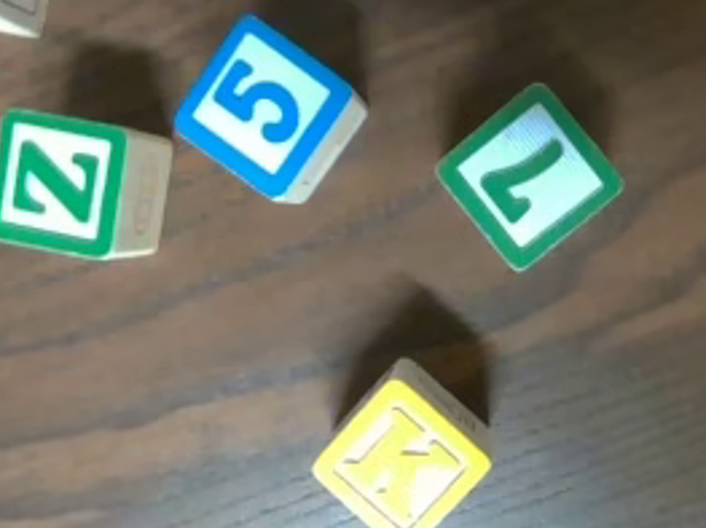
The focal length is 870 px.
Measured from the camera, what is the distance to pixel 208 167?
228mm

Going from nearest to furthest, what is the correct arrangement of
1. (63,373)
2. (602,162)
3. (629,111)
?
(602,162), (629,111), (63,373)

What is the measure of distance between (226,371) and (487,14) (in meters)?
0.11

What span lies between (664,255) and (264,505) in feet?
0.40

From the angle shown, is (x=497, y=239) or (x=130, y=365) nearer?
(x=497, y=239)

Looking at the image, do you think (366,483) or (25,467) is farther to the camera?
(25,467)

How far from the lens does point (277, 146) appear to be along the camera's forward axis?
19.4 centimetres

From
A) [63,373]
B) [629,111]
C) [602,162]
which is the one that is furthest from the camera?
[63,373]

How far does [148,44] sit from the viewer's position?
0.23m

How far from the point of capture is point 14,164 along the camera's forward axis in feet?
0.66

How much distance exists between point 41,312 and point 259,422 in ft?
0.21

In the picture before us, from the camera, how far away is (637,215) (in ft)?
0.71

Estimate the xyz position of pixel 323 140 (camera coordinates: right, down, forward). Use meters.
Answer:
(-0.006, -0.026, 0.193)

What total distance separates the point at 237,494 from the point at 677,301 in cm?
12.5

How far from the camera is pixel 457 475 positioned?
19.2 cm

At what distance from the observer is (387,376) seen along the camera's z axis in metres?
0.20

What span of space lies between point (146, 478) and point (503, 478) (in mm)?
95

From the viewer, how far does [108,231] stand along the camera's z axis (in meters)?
0.20

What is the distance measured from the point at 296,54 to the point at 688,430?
13.3 centimetres

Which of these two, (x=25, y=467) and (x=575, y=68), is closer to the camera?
(x=575, y=68)

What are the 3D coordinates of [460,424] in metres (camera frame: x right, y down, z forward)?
(0.025, 0.037, 0.197)

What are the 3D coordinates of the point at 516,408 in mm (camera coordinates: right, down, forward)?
(43, 38, 221)

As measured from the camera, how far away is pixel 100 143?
199 mm
